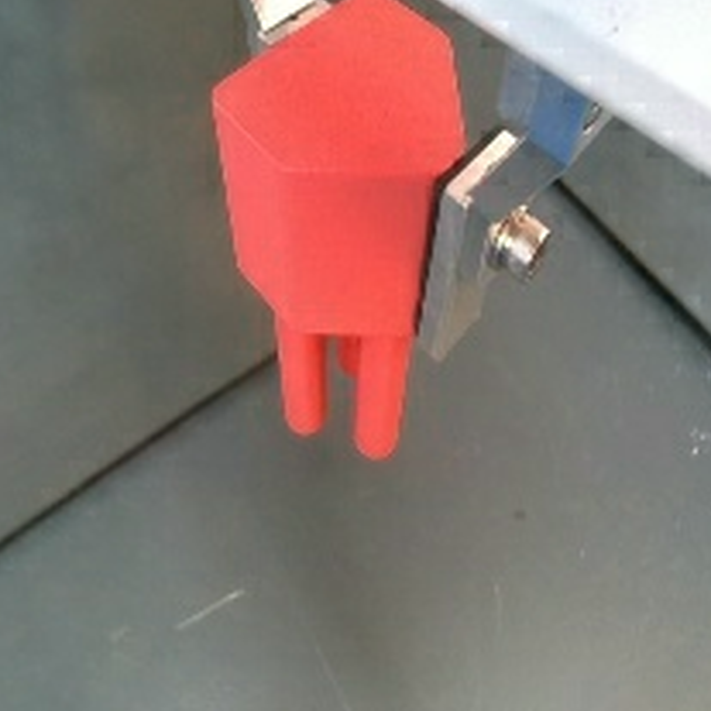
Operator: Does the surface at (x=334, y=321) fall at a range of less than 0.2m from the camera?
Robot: Yes
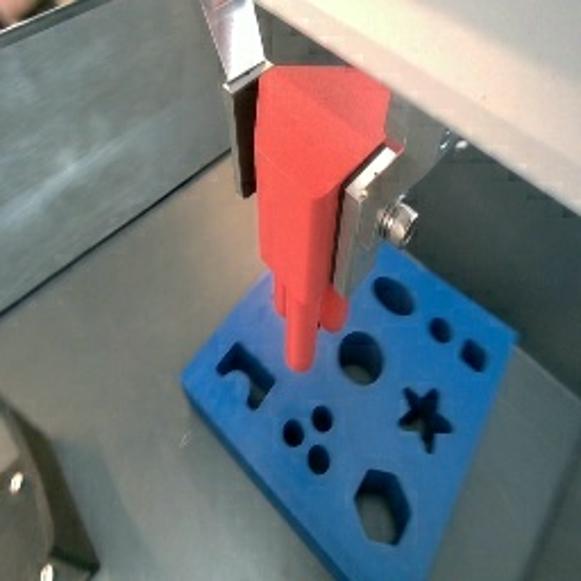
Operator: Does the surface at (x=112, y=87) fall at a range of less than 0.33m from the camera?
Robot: No
